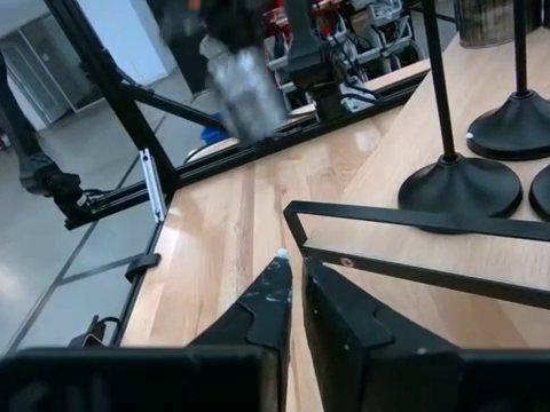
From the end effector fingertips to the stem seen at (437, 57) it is 14.8 centimetres.
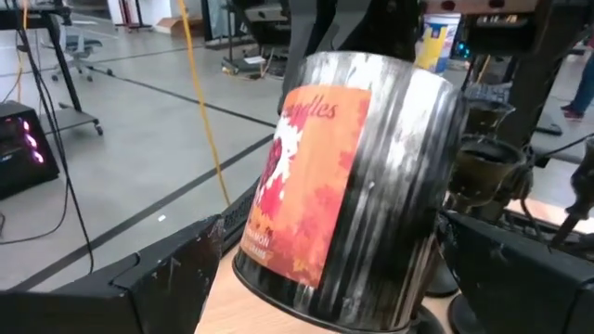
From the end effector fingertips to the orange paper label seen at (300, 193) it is 2.0 centimetres.
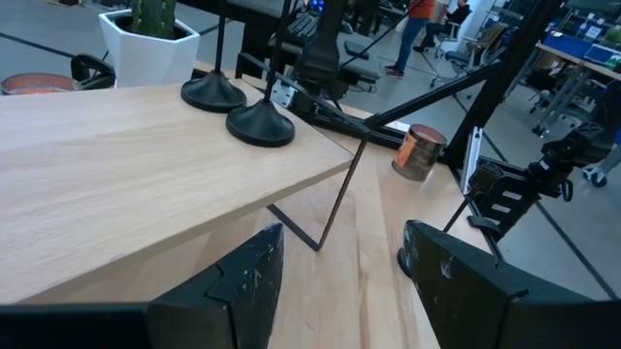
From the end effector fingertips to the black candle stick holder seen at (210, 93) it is 25.9 centimetres.
